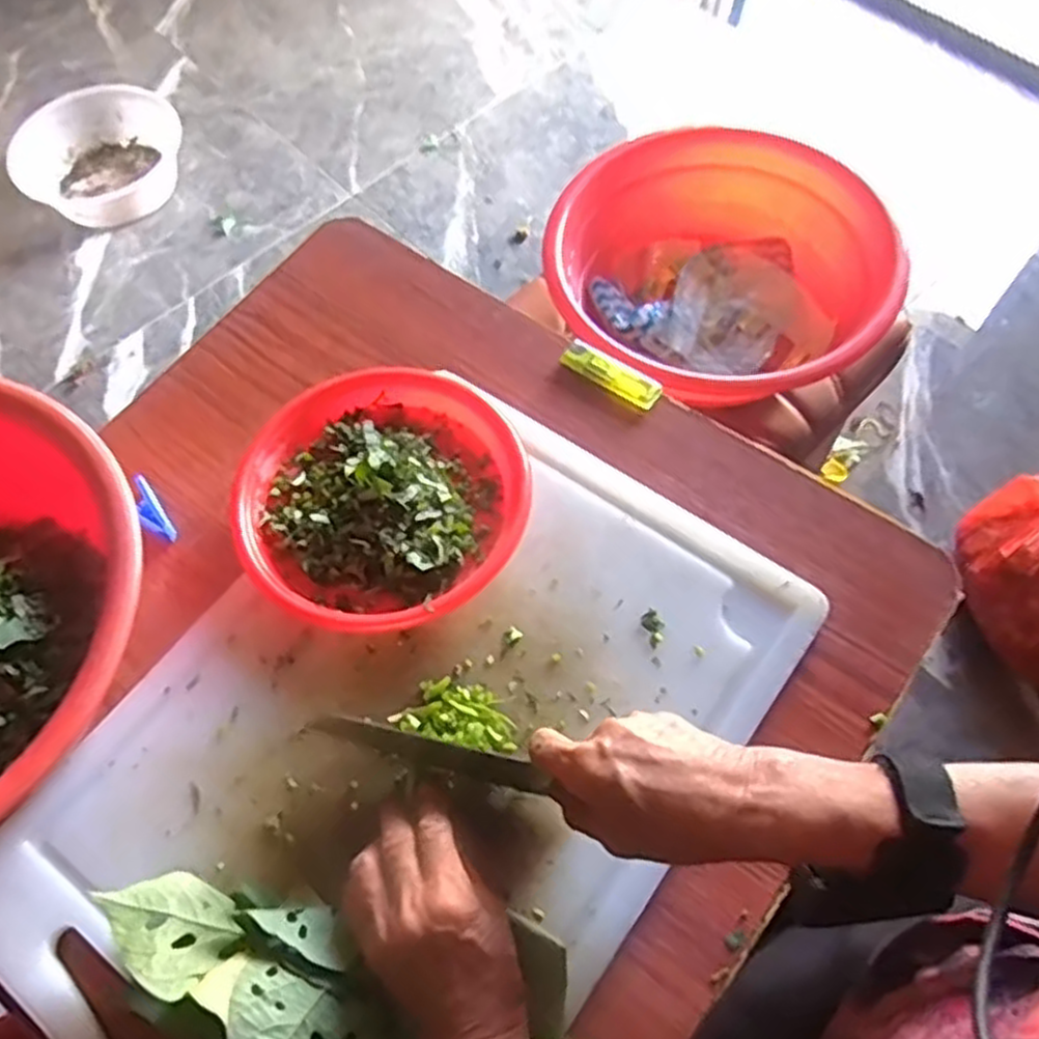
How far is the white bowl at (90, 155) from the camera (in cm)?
141.3
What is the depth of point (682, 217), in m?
0.73
